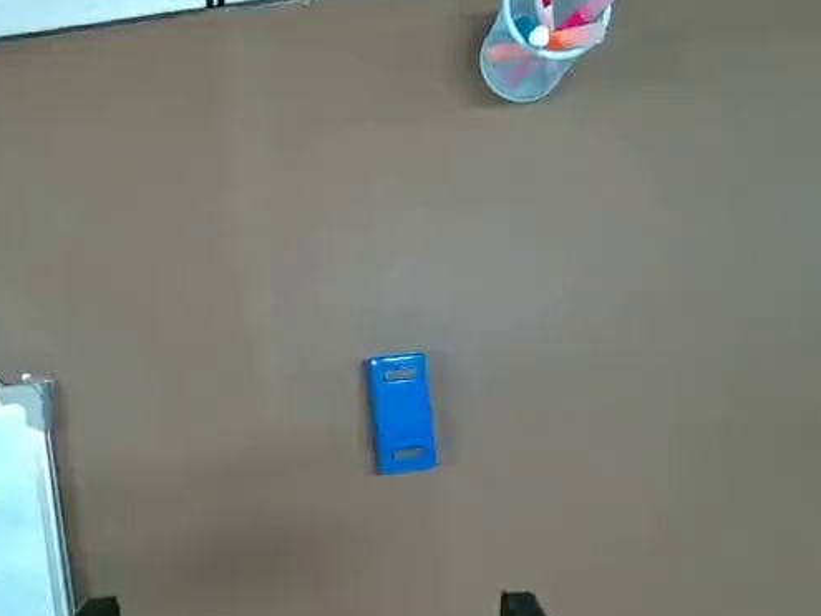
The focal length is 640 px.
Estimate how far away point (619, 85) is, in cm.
62.2
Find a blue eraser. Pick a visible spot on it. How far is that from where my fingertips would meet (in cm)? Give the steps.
Where the fingertips would meet: pixel (316, 598), depth ≈ 15.6 cm
Blue eraser: pixel (400, 396), depth ≈ 59.0 cm
Forward = object depth - fingertip depth = 59.0 - 15.6 = 43.4 cm
Right of the fingertips ≈ 5.3 cm
Down from the fingertips ≈ -3.4 cm
Distance = √(forward² + right² + down²) = √(43.4² + 5.3² + (-3.4)²) = 43.9 cm
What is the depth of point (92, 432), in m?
0.62
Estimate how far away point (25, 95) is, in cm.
61.4
